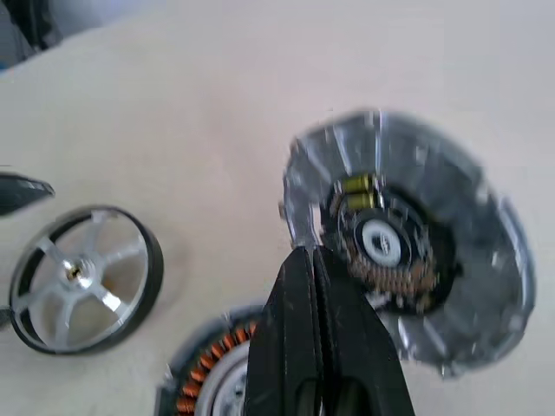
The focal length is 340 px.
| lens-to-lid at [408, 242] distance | 4 inches |
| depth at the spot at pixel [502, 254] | 3 inches |
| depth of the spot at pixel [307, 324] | 3 inches |
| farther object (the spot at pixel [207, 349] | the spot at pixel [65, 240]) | the spot at pixel [65, 240] |
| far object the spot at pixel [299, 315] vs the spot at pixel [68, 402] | the spot at pixel [68, 402] |
